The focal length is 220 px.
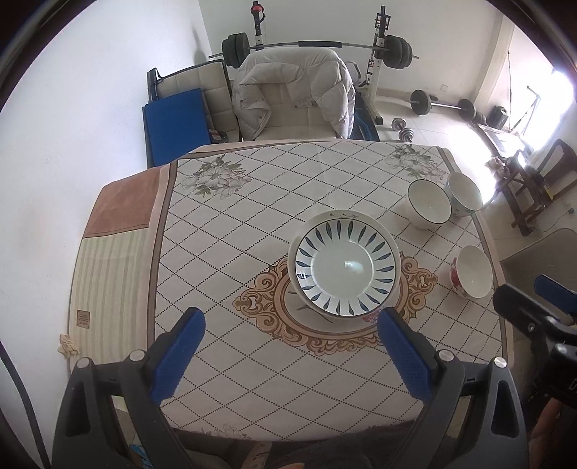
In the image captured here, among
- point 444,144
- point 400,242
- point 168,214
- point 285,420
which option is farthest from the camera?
point 444,144

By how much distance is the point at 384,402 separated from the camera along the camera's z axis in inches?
11.64

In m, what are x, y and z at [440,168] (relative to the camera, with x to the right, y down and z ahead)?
(0.428, -0.218, 0.495)

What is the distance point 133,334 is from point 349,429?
473 mm

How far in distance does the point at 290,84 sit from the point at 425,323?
1005 mm

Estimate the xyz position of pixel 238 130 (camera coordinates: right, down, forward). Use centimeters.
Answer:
(-26.8, -60.7, 103.4)

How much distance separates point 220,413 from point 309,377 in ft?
0.591

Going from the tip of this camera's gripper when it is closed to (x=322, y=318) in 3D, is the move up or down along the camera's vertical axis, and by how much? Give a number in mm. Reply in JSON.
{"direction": "down", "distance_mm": 93}

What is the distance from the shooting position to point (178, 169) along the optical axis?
53.6 cm

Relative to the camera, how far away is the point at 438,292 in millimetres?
368

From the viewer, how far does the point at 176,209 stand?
1.596 ft

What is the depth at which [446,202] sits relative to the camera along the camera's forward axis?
392 millimetres

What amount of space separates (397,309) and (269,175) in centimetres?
40.4

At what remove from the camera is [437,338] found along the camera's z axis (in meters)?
0.332

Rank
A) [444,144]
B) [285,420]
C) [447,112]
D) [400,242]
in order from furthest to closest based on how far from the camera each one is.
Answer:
[447,112], [444,144], [400,242], [285,420]

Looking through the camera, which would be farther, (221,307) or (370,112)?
(370,112)

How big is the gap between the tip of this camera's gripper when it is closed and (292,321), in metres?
0.261

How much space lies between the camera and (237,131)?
1033 millimetres

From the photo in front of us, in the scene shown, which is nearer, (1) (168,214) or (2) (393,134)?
(1) (168,214)

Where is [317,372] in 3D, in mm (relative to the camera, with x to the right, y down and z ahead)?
(47, 216, 332)

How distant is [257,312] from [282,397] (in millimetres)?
163

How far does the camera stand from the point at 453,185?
411 mm

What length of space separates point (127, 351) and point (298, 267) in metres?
0.424

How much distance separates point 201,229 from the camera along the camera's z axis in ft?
1.501

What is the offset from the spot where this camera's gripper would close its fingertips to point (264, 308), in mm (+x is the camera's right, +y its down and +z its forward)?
(-44, 78, 254)

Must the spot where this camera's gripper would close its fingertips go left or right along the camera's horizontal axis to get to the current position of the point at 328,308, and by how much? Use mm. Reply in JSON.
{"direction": "right", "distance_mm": 62}

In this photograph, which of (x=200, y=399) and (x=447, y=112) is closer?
(x=200, y=399)
